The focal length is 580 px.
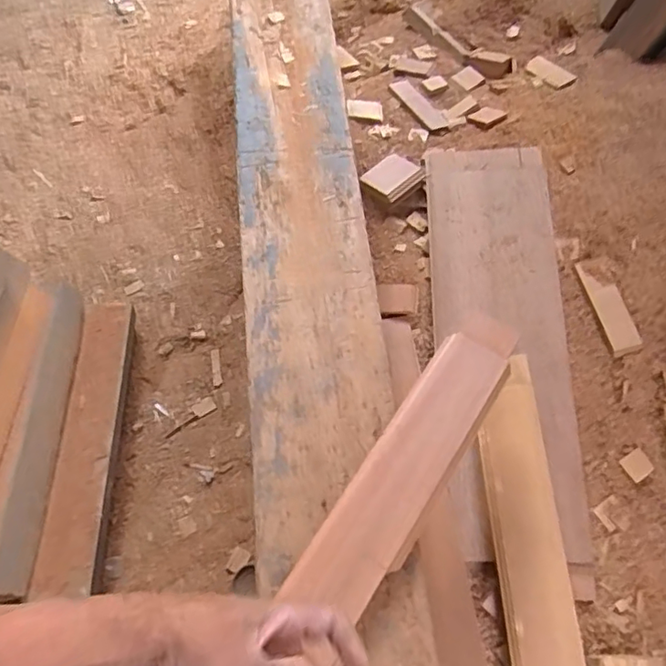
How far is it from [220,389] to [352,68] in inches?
32.46

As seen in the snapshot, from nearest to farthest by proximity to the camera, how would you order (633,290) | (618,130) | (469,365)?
(469,365), (633,290), (618,130)

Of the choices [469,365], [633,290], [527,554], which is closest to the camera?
[469,365]

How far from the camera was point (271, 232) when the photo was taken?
833mm

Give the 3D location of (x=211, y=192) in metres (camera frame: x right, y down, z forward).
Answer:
(-0.362, -0.416, 1.721)

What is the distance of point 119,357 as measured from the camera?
1329mm

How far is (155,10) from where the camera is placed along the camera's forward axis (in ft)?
7.810

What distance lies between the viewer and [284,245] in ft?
2.698

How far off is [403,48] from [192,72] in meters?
0.936

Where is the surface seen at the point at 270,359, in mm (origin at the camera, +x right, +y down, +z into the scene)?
(-80, 33, 737)

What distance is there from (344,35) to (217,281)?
788 mm

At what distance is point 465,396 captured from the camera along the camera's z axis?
674mm

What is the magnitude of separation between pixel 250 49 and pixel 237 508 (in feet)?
3.110

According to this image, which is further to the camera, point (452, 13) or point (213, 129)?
point (213, 129)

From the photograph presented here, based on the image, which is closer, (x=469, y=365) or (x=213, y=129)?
(x=469, y=365)

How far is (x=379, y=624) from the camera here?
23.49 inches

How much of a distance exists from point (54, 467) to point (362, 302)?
803mm

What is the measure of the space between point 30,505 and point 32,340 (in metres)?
0.362

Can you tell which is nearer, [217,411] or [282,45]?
[282,45]

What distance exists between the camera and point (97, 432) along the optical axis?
1254 millimetres

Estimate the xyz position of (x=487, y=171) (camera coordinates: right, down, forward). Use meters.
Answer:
(0.271, -0.282, 1.013)

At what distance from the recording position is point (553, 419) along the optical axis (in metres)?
0.865

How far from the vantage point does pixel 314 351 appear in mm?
745
